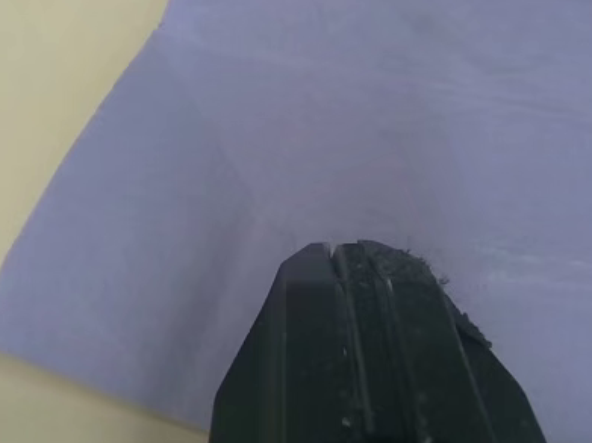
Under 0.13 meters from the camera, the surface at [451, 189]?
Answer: yes
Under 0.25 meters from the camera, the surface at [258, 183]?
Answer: yes
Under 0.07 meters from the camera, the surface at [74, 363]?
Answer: no
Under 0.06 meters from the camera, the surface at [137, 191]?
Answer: no
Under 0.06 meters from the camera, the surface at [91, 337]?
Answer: no
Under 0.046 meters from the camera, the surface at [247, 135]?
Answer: no
